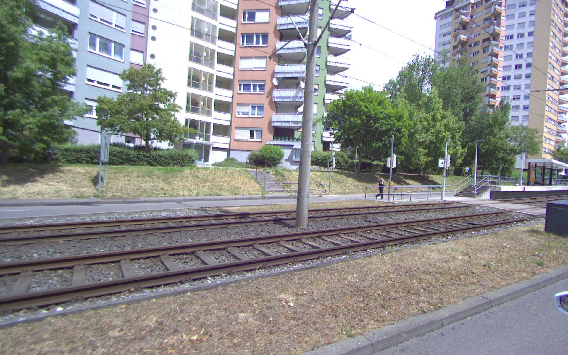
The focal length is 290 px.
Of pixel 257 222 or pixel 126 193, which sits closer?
pixel 257 222

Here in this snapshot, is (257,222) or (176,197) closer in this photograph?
(257,222)

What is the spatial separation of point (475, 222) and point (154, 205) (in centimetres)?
1266

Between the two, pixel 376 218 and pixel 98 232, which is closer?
pixel 98 232

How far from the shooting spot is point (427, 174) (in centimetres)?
3974

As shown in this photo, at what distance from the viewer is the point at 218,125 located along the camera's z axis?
124ft

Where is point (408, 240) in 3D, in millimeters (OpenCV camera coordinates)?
(3027, 1448, 7212)

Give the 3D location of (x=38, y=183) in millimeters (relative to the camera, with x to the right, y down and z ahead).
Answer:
(-12389, 173, 14537)

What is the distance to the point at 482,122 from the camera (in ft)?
176

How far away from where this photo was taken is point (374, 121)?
1214 inches

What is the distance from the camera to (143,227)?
724 cm

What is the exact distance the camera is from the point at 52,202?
12651 mm

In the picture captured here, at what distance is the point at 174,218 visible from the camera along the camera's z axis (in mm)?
9073

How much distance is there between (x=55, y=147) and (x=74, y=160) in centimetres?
132

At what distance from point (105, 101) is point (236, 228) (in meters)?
18.4

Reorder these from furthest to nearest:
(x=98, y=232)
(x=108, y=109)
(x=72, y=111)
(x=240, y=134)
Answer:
1. (x=240, y=134)
2. (x=108, y=109)
3. (x=72, y=111)
4. (x=98, y=232)

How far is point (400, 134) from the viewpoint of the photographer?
2910 cm

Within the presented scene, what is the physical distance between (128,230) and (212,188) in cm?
1199

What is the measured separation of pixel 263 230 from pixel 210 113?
2967 centimetres

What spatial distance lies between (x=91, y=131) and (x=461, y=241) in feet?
97.2

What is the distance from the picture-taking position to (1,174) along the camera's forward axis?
14175 millimetres

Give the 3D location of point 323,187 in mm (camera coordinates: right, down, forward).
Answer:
(3149, 637, 24389)

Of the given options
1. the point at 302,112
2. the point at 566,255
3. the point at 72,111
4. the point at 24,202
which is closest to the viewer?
the point at 566,255
